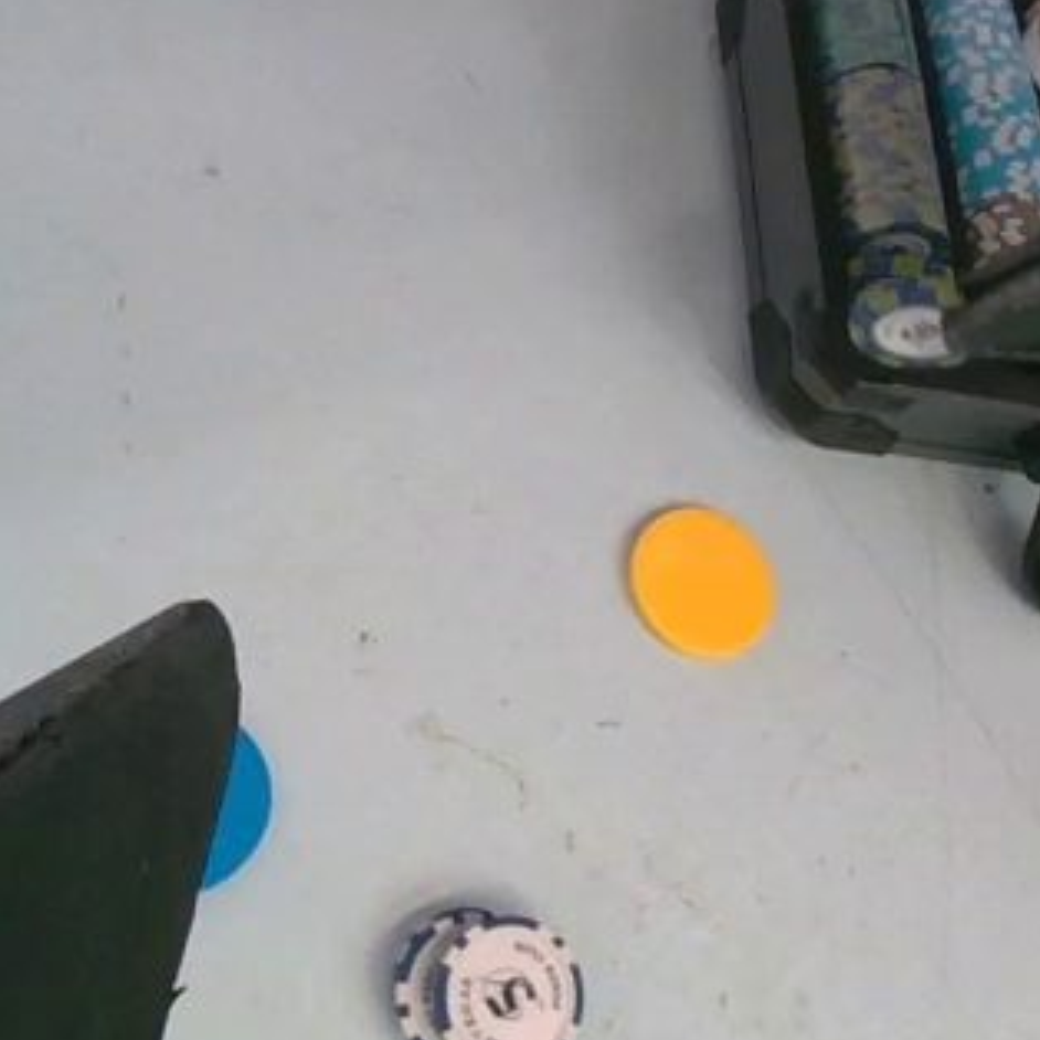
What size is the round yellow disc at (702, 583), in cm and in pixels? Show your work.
Actual size: about 4.9 cm
Edge pixels: (702, 508), (702, 657)
Size in pixels = 657 - 508 = 149 px
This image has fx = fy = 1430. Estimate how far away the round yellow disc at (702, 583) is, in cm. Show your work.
Depth = focal length * actual size / size in pixels = 1430 * 4.9 / 149 = 47.0 cm
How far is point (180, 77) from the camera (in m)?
0.45
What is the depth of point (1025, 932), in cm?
45.5
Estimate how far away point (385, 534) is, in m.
0.42
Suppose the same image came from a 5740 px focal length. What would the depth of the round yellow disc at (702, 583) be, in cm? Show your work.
Depth = focal length * actual size / size in pixels = 5740 * 4.9 / 149 = 188.8 cm
